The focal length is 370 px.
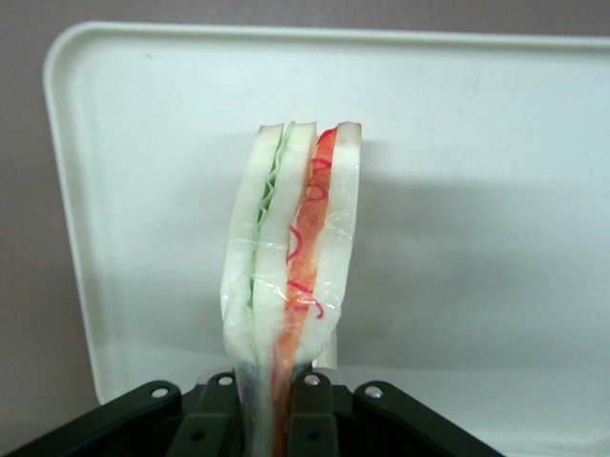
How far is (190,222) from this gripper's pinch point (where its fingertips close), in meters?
0.11

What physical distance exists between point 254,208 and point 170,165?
0.338 ft

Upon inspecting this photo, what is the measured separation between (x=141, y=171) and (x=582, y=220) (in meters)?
0.26

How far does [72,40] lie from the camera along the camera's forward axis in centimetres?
20.0

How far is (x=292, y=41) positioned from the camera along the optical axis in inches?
7.68

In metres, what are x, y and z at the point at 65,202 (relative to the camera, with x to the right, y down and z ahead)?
(-0.147, -0.019, 0.222)

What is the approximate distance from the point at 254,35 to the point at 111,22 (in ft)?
0.26

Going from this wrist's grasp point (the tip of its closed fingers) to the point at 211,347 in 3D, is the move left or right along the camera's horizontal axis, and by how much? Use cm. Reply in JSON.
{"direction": "left", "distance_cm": 5.5}

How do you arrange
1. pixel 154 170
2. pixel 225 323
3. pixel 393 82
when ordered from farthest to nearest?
pixel 154 170 > pixel 393 82 > pixel 225 323

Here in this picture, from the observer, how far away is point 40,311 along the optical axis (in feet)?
0.84

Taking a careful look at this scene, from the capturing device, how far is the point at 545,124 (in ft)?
0.66

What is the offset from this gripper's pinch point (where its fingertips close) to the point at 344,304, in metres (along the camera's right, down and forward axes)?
(0.036, -0.007, 0.076)

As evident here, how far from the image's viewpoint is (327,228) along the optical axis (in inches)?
5.28

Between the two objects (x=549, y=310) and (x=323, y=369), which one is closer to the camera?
(x=323, y=369)

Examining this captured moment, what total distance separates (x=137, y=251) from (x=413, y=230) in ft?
0.57

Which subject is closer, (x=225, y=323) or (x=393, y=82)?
(x=225, y=323)

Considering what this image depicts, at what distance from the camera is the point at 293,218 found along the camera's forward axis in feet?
0.45

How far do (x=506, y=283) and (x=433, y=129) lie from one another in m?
0.11

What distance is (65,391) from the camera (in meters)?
0.28

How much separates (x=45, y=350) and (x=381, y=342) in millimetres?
241

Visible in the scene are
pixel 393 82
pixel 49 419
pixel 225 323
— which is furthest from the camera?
pixel 49 419

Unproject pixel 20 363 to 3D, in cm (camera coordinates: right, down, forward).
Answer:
(-21.1, 9.6, 27.1)

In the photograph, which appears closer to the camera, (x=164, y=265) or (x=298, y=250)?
(x=298, y=250)

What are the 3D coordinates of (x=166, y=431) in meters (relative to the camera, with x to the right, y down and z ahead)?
(-0.040, 0.057, 0.105)

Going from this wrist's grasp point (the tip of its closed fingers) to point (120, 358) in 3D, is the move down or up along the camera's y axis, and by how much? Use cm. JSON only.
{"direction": "down", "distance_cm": 3.7}

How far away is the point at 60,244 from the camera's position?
9.45 inches

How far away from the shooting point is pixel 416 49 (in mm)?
193
